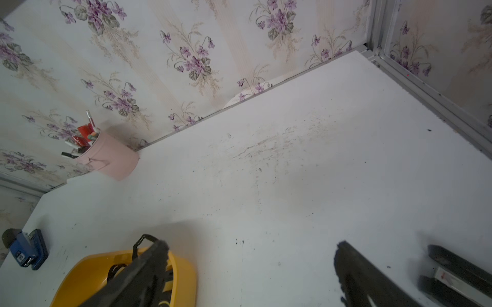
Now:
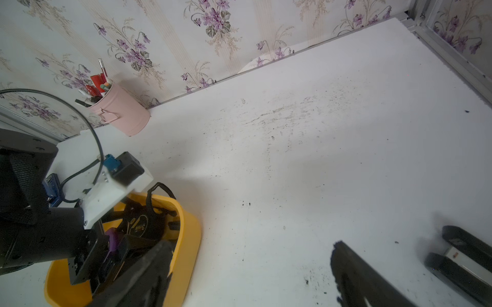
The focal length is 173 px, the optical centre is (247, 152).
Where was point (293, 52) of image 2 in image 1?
[271, 86]
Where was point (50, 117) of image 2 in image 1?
[35, 169]
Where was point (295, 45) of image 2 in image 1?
[272, 80]
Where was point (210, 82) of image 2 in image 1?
[196, 119]
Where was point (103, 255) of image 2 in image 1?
moved
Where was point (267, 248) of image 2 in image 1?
[264, 289]
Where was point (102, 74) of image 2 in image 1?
[89, 124]
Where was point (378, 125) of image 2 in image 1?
[355, 150]
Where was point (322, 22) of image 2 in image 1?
[293, 58]
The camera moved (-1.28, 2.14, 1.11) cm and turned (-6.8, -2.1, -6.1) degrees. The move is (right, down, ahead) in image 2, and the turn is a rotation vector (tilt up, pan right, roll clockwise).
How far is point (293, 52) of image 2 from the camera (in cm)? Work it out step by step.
Same point in image 1: (271, 86)
Lens distortion: small, but non-square pixels can throw off triangulation
Depth ≈ 46.0 cm
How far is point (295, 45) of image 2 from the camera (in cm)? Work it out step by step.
Same point in image 1: (272, 80)
Lens distortion: small, but non-square pixels can throw off triangulation
Depth ≈ 45.3 cm
